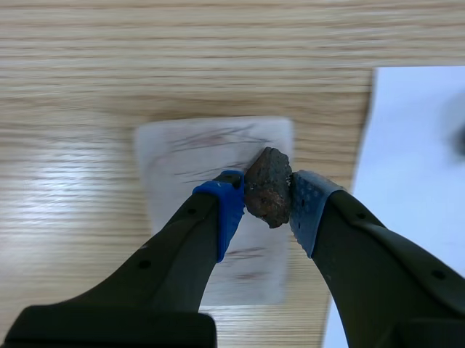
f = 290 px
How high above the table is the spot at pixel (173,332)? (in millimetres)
88 mm
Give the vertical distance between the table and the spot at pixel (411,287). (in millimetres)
67 mm
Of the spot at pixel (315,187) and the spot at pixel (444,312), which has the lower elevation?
the spot at pixel (315,187)
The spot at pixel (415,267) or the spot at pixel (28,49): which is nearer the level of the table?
the spot at pixel (28,49)
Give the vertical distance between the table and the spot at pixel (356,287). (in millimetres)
52 mm
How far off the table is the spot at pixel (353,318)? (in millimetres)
54 mm
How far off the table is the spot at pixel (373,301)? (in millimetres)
59 mm
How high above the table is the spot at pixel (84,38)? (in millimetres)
0 mm
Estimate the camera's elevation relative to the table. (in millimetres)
116 mm
